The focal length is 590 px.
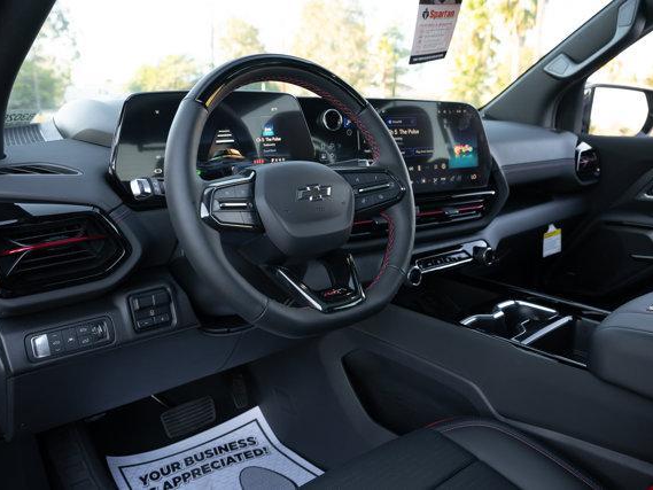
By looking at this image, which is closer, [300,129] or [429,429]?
[429,429]

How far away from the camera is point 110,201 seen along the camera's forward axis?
1.32 m

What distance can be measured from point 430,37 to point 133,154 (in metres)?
1.18

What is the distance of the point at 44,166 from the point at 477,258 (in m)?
1.41

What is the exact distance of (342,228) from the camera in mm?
1156

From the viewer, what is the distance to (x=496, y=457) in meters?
1.16

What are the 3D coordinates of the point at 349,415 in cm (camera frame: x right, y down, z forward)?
(7, 51, 176)

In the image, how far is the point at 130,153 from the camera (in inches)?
55.1

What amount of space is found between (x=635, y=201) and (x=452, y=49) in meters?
1.09

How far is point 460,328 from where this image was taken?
1.55 metres

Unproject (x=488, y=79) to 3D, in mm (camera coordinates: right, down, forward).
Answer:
(935, -955, 3389)

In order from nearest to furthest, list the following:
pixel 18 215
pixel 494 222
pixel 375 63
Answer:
pixel 18 215 < pixel 494 222 < pixel 375 63

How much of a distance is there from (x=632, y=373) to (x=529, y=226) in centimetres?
126

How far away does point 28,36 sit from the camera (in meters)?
1.06

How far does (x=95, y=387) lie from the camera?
54.3 inches

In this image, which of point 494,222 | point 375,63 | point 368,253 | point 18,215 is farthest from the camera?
point 375,63

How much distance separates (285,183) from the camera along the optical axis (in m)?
1.11

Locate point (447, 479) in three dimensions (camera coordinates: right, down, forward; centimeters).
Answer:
(23, 44, 110)

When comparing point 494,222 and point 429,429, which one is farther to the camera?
point 494,222

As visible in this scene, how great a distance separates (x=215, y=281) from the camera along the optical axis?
103 centimetres

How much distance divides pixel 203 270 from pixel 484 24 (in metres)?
3.35

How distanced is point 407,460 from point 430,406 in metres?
0.44

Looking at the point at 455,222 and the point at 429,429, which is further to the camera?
the point at 455,222
